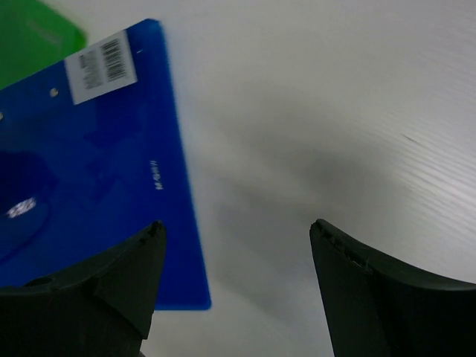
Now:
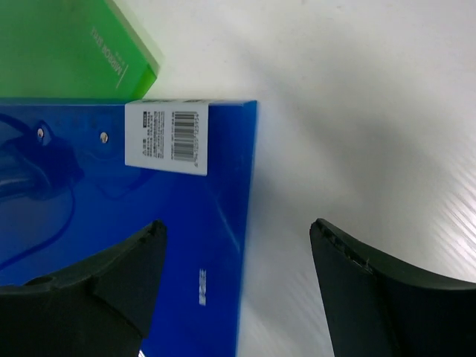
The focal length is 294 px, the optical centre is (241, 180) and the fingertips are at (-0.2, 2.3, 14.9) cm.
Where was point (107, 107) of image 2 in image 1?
[51, 67]
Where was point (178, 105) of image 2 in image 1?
[103, 39]
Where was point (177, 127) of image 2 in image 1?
[107, 56]
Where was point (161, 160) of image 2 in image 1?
[101, 86]
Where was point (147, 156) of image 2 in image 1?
[90, 89]
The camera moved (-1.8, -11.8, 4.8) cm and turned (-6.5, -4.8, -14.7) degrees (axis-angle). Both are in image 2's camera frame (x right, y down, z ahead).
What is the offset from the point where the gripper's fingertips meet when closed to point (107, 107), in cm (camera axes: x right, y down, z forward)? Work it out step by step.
Same point in image 1: (51, 67)
Lens distortion: small
Without the rotation = (51, 67) rotated by (6.5, 4.8, 14.7) degrees = (113, -10)
Disparity in y = -10 - 107 = -117 px
Pixels from centre = -10 - 180 = -190 px
Depth = (focal length * move down - pixels from centre * move ahead) / disparity = (294 * (-11.8) - (-190) * 4.8) / (-117) = (-3469.2 - (-912)) / (-117) = -2557.2 / (-117) = 21.9 cm
Right of the camera = (x - centre x) * depth / focal length = (107 - 241) * 21.9 / 294 = -10.0 cm
Down from the camera = (y - centre y) * depth / focal length = (107 - 180) * 21.9 / 294 = -5.4 cm
From the fingertips = (right, down, depth) - fingertips = (-10.0, -5.4, 21.9) - (-0.2, 2.3, 14.9) = (-9.8, -7.7, 7.0) cm
Between the fingers? no
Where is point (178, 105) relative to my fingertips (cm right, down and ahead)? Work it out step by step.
Same point in image 1: (103, 39)
Lens distortion: small
Without the rotation = (103, 39) rotated by (6.5, 4.8, 14.7) degrees = (169, -28)
Disparity in y = -28 - 105 = -133 px
Pixels from centre = -28 - 180 = -208 px
Depth = (focal length * move down - pixels from centre * move ahead) / disparity = (294 * (-11.8) - (-208) * 4.8) / (-133) = (-3469.2 - (-998.4)) / (-133) = -2470.8 / (-133) = 18.6 cm
Right of the camera = (x - centre x) * depth / focal length = (178 - 241) * 18.6 / 294 = -4.0 cm
Down from the camera = (y - centre y) * depth / focal length = (105 - 180) * 18.6 / 294 = -4.7 cm
From the fingertips = (right, down, depth) - fingertips = (-4.0, -4.7, 18.6) - (-0.2, 2.3, 14.9) = (-3.8, -7.0, 3.7) cm
Between the fingers? no
